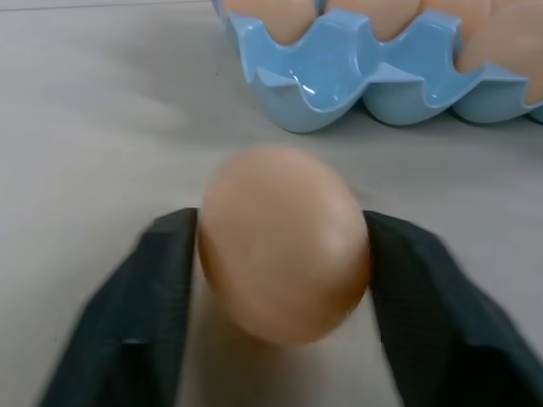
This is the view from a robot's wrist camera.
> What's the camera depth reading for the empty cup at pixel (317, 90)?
15.4 centimetres
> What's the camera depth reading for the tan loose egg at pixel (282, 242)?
8.4 centimetres
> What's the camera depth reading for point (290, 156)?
10.0 centimetres
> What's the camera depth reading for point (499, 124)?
20.0 centimetres
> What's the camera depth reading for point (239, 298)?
8.8 centimetres
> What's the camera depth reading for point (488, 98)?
17.2 centimetres
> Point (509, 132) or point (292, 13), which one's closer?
Point (292, 13)
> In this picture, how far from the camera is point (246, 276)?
8.6 centimetres
